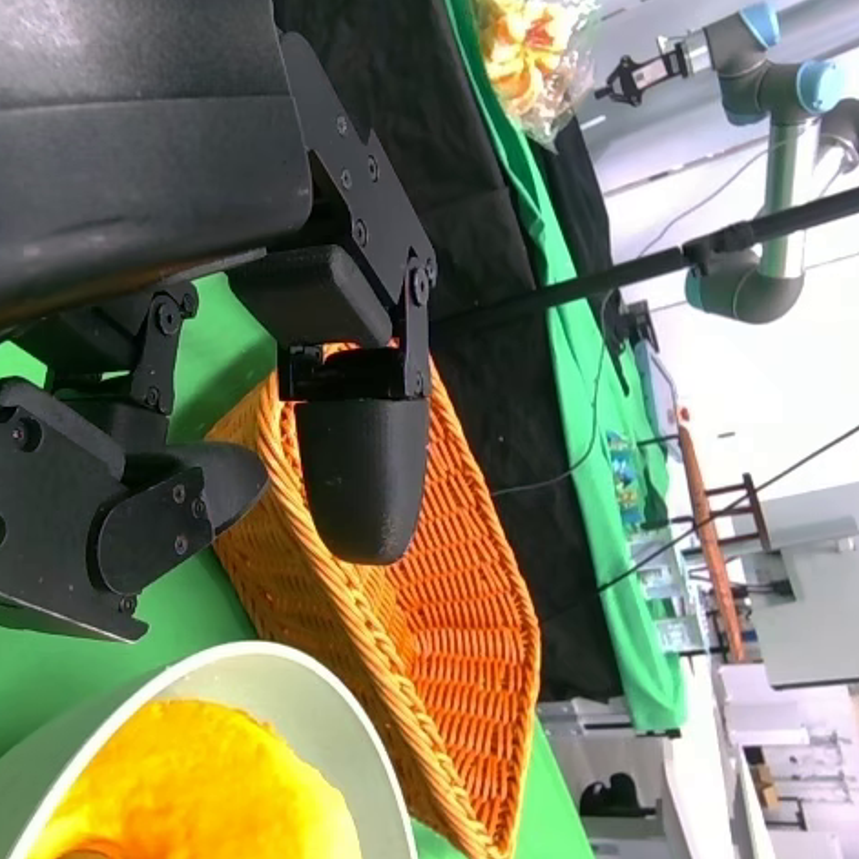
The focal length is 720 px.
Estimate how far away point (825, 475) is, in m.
1.758
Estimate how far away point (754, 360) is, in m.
1.714
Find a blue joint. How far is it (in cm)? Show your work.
Pixel: (819, 81)
Edge pixels: (820, 61), (820, 113)
Size in pixels = 113 - 61 = 52 px
Physical size ~ 7.4 cm
Depth = focal length * physical size / size in pixels = 720 * 7.4 / 52 = 102.5 cm
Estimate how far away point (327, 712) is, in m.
0.278
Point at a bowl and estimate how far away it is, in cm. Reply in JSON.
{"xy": [265, 679], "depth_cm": 25.6}
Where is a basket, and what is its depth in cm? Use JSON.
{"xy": [431, 637], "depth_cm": 50.0}
